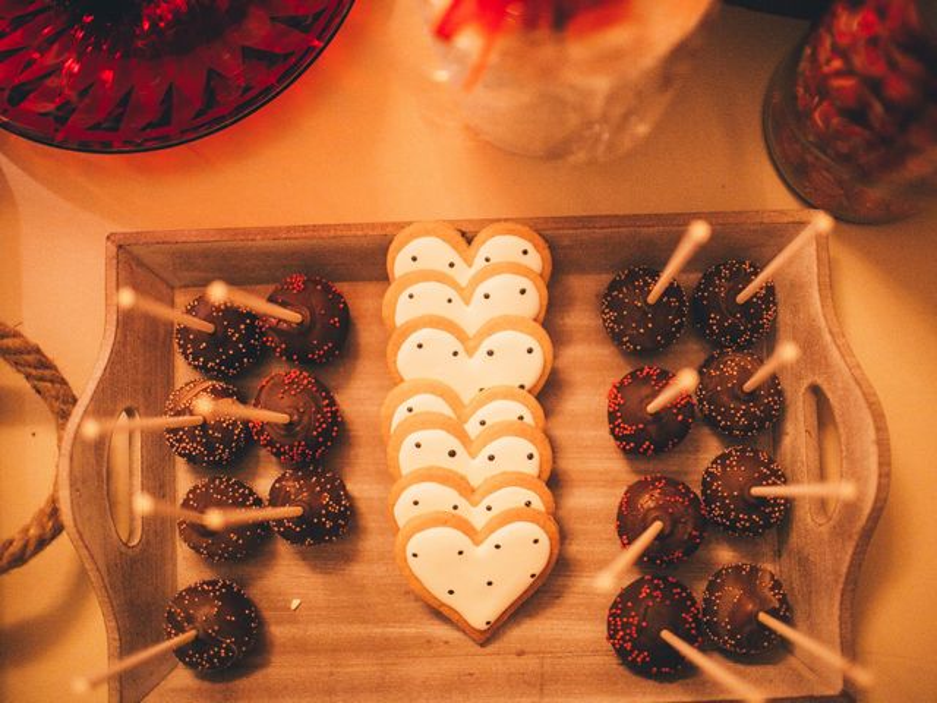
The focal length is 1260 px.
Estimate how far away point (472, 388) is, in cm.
56.1
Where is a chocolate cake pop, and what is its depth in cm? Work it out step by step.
Position in the image: (649, 623)
Edge pixels: (640, 674), (665, 576)
Apparent span = sqrt((665 - 640)^2 + (674 - 576)^2) = 101 px
Physical span: about 4.3 cm
Distance from the camera = focal length * physical span / apparent span = 1260 * 4.3 / 101 = 53.6 cm
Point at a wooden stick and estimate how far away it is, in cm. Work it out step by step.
Position in the image: (132, 662)
Edge pixels: (72, 690), (196, 631)
Apparent span = sqrt((196 - 72)^2 + (690 - 631)^2) = 137 px
Physical span: about 5.5 cm
Distance from the camera = focal length * physical span / apparent span = 1260 * 5.5 / 137 = 50.6 cm
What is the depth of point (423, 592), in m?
0.551
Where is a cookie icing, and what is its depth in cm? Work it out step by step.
Position in the image: (479, 567)
Edge pixels: (410, 571), (549, 561)
Apparent span = sqrt((549 - 410)^2 + (571 - 561)^2) = 139 px
Physical span: about 6.0 cm
Distance from the camera = focal length * physical span / apparent span = 1260 * 6.0 / 139 = 54.4 cm
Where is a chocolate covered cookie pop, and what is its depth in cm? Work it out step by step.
Position in the image: (314, 504)
Edge pixels: (270, 486), (347, 526)
Apparent span = sqrt((347 - 270)^2 + (526 - 486)^2) = 87 px
Physical span: about 3.8 cm
Distance from the camera = focal length * physical span / apparent span = 1260 * 3.8 / 87 = 55.0 cm
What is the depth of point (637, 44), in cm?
45.7
